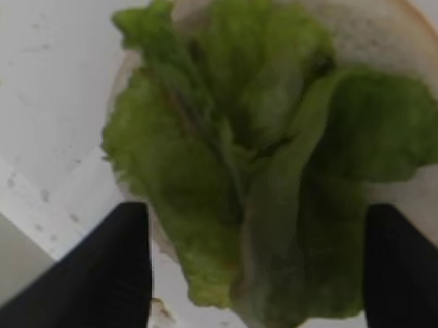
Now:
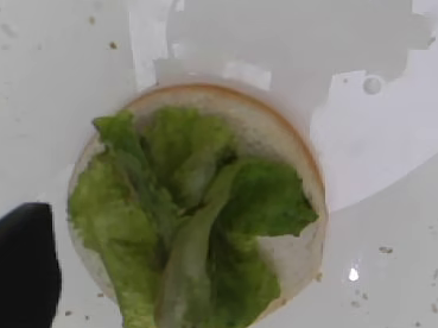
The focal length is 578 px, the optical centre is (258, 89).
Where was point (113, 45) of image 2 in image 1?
out of view
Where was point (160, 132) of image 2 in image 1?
[219, 33]
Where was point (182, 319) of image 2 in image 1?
[266, 302]
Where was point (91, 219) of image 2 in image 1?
[137, 157]
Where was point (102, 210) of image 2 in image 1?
[151, 146]
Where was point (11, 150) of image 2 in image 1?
[32, 67]
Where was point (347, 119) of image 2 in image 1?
out of view
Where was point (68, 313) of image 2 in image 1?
hidden
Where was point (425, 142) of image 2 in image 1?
out of view
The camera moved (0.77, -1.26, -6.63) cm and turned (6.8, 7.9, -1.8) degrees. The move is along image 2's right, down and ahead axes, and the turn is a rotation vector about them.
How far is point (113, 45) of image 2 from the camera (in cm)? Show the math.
Same point in image 1: out of view, so can't triangulate
Depth by eye ~ 20.5 cm
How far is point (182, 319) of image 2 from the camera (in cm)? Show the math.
Same point in image 1: (266, 302)
Lens distortion: small
With the camera's turn undone = (266, 302) rotated by (-6.8, -7.9, 1.8) degrees = (176, 385)
Shift in y = 385 - 319 = 66 px
Pixels from centre = 385 - 89 = 296 px
Depth = (focal length * move down - pixels from centre * move ahead) / shift = (578 * (-1.26) - 296 * (-6.63)) / 66 = (-728.28 - (-1962.48)) / 66 = 1234.2 / 66 = 18.7 cm
